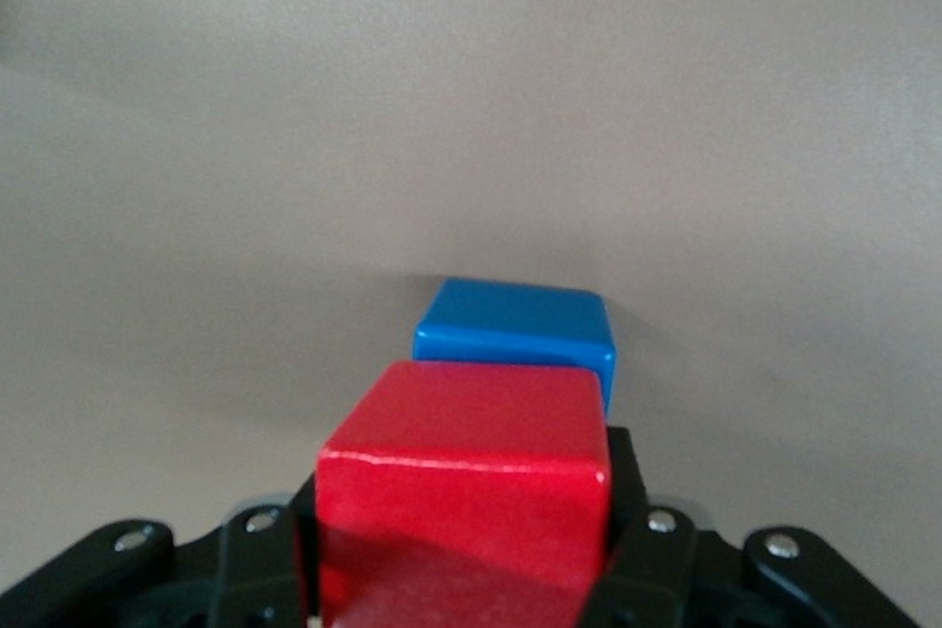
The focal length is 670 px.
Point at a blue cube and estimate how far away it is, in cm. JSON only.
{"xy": [516, 331], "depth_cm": 17.3}
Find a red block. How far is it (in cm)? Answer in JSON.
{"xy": [461, 485], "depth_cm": 12.0}
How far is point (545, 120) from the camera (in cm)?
20.0
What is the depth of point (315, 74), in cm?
19.9
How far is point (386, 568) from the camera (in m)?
0.122
